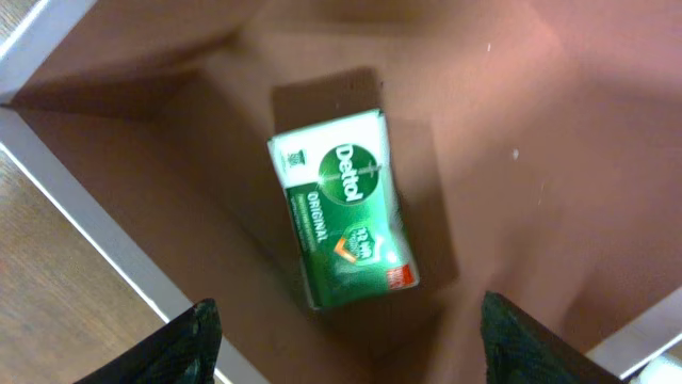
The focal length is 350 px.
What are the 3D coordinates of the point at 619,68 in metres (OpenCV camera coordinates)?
(0.127, -0.055, 0.155)

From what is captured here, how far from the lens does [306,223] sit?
164 millimetres

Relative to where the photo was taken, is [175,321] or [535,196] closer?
[175,321]

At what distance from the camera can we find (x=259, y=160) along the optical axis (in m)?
0.193

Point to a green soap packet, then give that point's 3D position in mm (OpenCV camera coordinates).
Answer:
(341, 208), at (2, 8, 162)

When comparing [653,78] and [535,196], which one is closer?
[653,78]

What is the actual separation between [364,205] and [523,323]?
93 millimetres

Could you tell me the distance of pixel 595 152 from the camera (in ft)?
0.597

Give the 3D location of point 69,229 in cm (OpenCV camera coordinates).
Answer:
(-16.2, 2.4, 20.7)

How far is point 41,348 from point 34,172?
7.15 inches

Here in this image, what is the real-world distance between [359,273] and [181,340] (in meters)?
0.102

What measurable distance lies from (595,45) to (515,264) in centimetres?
11.5

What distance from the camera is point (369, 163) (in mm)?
161

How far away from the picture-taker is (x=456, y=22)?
0.179 metres

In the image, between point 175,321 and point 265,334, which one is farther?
point 265,334

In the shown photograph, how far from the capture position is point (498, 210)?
0.189 meters

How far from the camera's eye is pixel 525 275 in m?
0.193

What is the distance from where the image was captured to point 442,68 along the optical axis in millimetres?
182
